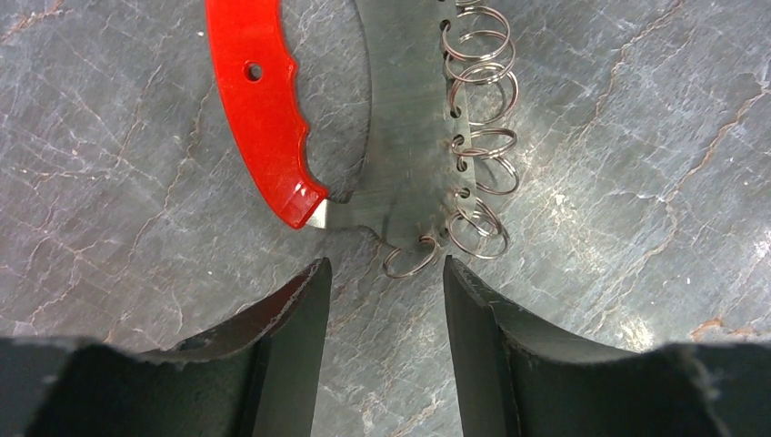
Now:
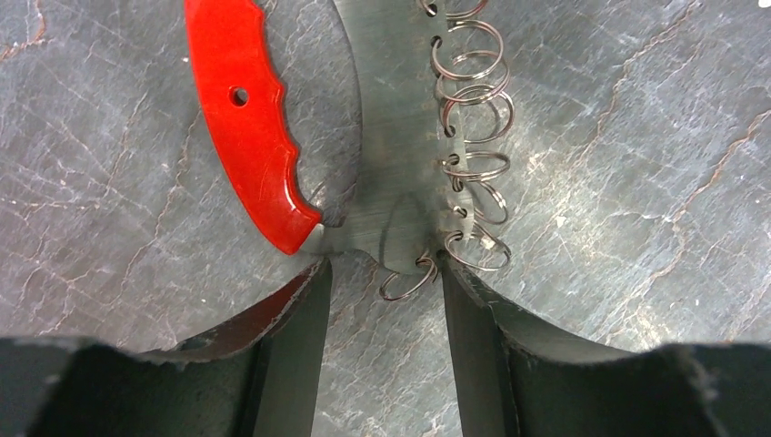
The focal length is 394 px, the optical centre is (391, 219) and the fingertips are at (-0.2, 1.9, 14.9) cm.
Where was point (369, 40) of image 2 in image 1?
[381, 22]
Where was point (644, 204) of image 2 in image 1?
[639, 184]
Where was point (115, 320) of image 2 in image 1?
[121, 291]
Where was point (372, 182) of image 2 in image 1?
[379, 160]
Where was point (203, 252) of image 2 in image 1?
[211, 224]
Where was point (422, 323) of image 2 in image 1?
[424, 298]
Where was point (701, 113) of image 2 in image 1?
[694, 97]
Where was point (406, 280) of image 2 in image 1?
[409, 256]
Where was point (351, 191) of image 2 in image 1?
[358, 166]
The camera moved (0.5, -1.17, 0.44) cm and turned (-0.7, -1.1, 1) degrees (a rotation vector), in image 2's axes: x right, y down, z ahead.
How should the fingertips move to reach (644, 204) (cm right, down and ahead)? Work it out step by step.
In image 1: (639, 184)
Lens distortion: small
Corrected for the turn = (639, 184) rotated by (0.7, 1.1, -1) degrees = (649, 174)
Parallax in y = 174 − 204 = -30 px
Pixels from centre = 174 − 219 = -45 px
Depth = (focal length × move down − pixels from centre × move ahead) / parallax = (394 × (-1.17) − (-45) × 0.44) / (-30) = (-460.98 − (-19.8)) / (-30) = -441.18 / (-30) = 14.7 cm
Right of the camera = (x − centre x) × depth / focal length = (644 − 391) × 14.7 / 394 = 9.4 cm
Down from the camera = (y − centre y) × depth / focal length = (204 − 219) × 14.7 / 394 = -0.6 cm
From the fingertips = (right, down, depth) − fingertips = (9.4, -0.6, 14.7) − (-0.2, 1.9, 14.9) = (9.6, -2.5, -0.2) cm
Between the fingers? no
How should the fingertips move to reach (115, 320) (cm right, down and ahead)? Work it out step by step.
In image 1: (121, 291)
Lens distortion: small
Corrected for the turn = (121, 291) rotated by (0.7, 1.1, -1) degrees = (134, 290)
Parallax in y = 290 − 320 = -30 px
Pixels from centre = 290 − 219 = 71 px
Depth = (focal length × move down − pixels from centre × move ahead) / parallax = (394 × (-1.17) − 71 × 0.44) / (-30) = (-460.98 − 31.24) / (-30) = -492.22 / (-30) = 16.4 cm
Right of the camera ≈ -11.7 cm
Down from the camera ≈ 4.2 cm
From the fingertips = (right, down, depth) − fingertips = (-11.7, 4.2, 16.4) − (-0.2, 1.9, 14.9) = (-11.5, 2.3, 1.5) cm
Between the fingers? no
